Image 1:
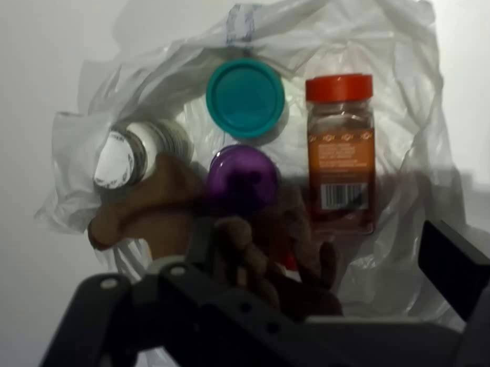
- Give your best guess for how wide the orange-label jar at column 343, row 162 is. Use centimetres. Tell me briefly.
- Probably around 4.2cm.
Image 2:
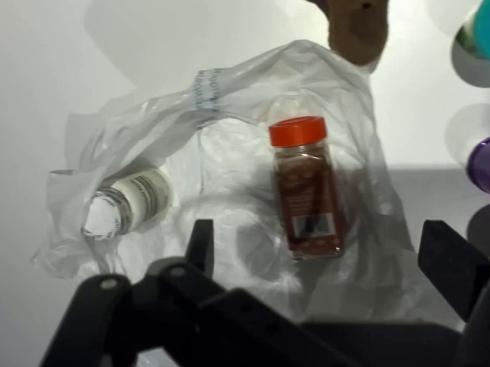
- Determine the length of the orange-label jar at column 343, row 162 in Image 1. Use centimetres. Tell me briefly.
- Somewhere around 10.5cm.
